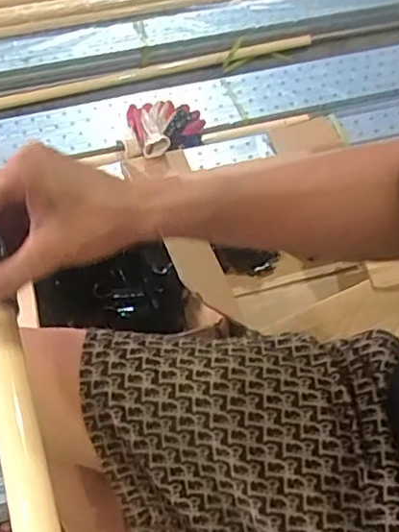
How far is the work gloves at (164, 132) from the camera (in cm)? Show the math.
Edge pixels: (126, 123), (205, 123)
Actual size ≈ 16.7 cm
Apparent size = 205 − 126 = 79 px
Focal length ≈ 620 px
Distance = focal length × actual size / apparent size = 620 × 16.7 / 79 = 131.1 cm
